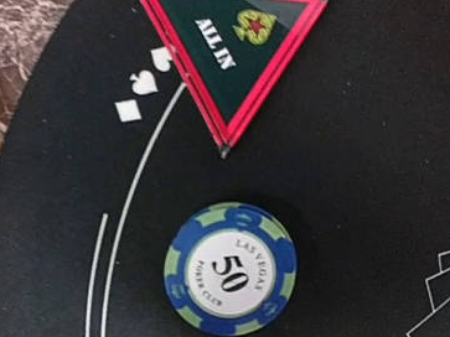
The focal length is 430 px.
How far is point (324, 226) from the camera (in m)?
0.137
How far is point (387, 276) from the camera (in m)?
0.137
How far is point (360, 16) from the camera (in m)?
0.131
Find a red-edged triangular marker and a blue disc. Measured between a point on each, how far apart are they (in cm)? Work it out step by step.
Red-edged triangular marker: pixel (233, 34), depth ~ 13.1 cm
Blue disc: pixel (231, 259), depth ~ 12.6 cm
Gap in the image plane ~ 7.3 cm
Depth gap = 13.1 - 12.6 = 0.5 cm
Straight-line distance = sqrt(gap in the image plane**2 + depth gap**2) = sqrt(7.3**2 + 0.5**2) = 7.3 cm
